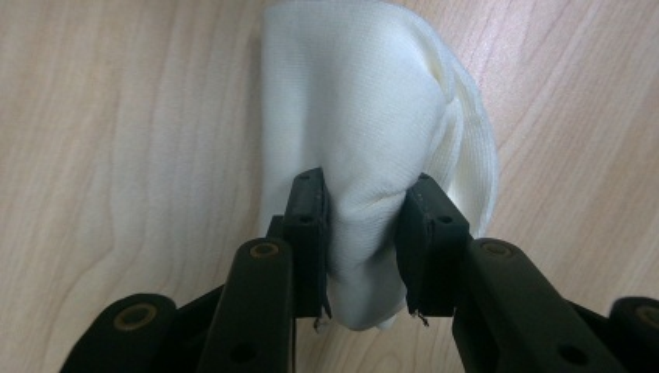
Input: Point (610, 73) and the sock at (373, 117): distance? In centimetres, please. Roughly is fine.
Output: about 10 centimetres
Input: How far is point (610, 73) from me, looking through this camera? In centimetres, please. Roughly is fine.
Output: about 12 centimetres
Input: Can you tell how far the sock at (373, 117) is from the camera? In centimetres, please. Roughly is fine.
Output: about 8 centimetres
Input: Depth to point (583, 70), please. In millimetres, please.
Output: about 120 millimetres
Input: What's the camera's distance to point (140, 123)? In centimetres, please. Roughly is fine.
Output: about 13 centimetres
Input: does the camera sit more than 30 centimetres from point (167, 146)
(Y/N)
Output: N
